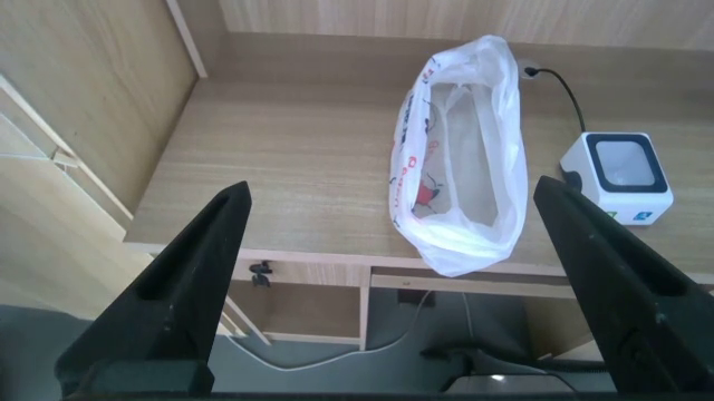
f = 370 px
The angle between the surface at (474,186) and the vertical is 83 degrees.
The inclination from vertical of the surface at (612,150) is 81 degrees.
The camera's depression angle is 55 degrees.
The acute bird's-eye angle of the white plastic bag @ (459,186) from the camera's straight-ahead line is 7 degrees.
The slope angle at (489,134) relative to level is 80 degrees.
